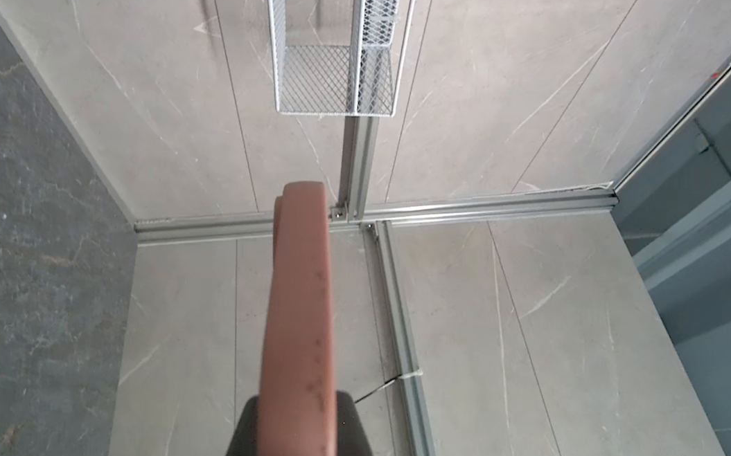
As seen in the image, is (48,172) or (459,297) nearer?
(48,172)

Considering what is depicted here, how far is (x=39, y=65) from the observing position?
508 mm

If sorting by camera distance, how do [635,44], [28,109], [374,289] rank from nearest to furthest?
[28,109] → [635,44] → [374,289]

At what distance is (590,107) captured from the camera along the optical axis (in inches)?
30.35

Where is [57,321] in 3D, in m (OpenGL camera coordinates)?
(-0.373, -0.105, -0.531)

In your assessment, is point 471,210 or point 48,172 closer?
point 48,172

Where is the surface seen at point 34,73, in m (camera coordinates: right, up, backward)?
(-0.396, 0.172, -0.490)

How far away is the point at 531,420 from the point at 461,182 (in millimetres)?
382

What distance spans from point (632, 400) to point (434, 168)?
46.5cm

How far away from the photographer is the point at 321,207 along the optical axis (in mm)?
98

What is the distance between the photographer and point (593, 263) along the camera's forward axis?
963mm

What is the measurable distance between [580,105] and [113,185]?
772mm

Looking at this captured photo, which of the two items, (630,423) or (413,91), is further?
(630,423)

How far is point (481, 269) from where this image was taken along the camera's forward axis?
0.94 m

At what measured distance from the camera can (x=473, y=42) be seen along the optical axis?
60.6cm

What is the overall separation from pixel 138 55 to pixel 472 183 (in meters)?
0.63

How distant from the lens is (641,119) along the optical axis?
32.51 inches

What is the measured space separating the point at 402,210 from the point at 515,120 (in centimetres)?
27.4

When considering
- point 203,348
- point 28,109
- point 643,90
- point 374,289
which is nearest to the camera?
point 28,109

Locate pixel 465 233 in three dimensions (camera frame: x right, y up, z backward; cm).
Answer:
(18.9, -0.3, -96.7)

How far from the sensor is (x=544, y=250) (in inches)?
38.10

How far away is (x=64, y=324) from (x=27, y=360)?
85mm

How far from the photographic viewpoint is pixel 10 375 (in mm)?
441
